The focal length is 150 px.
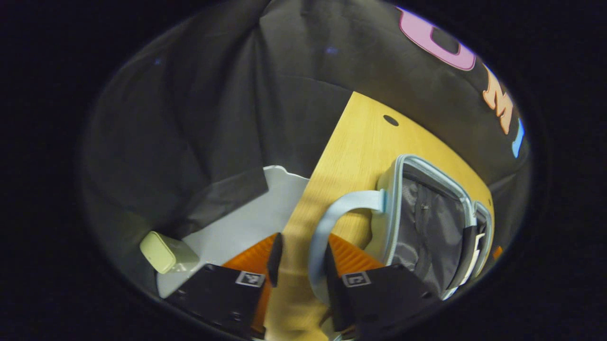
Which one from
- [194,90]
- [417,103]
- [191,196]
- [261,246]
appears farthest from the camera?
[191,196]

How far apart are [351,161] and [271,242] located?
0.184m

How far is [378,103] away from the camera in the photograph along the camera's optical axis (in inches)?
16.76

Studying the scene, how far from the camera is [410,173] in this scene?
17.9 cm

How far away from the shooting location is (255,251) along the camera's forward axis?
0.099 meters

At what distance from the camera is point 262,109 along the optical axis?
1.712 ft

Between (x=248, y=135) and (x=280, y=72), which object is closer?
(x=280, y=72)

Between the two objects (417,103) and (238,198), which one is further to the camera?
(238,198)

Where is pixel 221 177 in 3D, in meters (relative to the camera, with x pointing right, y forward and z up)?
(-0.360, 0.596, -0.020)

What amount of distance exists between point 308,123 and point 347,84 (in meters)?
0.253

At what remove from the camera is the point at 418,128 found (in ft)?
1.316

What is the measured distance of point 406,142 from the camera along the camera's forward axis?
321mm

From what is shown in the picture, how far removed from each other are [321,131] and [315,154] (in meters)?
0.162

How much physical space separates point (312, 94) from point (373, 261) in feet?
1.884

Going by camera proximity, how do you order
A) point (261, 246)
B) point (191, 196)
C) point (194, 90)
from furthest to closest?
point (191, 196)
point (194, 90)
point (261, 246)

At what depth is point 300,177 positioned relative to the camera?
94.1cm

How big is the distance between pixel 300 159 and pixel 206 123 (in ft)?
1.762

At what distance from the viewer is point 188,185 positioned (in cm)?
47.3

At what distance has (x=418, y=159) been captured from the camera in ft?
0.544

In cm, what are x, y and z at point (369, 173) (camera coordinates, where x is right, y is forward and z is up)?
(10.8, 23.2, 0.0)

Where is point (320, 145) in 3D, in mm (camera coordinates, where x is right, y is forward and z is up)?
(83, 705, 149)

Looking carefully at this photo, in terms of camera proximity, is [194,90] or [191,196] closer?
[194,90]

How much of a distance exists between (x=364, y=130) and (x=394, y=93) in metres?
0.271
